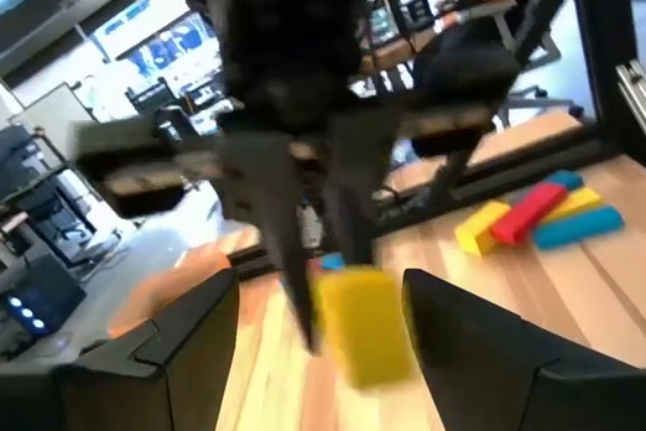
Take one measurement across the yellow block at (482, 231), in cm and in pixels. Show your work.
True size ≈ 6.6 cm
Endpoints: (461, 248), (508, 211)
Size in the image = sqrt((508 - 461)^2 + (248 - 211)^2) = 60 px
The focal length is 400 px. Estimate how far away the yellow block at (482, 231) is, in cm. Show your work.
Depth = focal length * true size / size in the image = 400 * 6.6 / 60 = 44.0 cm
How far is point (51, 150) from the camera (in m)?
4.401
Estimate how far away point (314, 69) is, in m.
0.161
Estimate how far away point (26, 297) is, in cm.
327.7
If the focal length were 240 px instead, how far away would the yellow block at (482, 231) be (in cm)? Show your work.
Depth = focal length * true size / size in the image = 240 * 6.6 / 60 = 26.4 cm
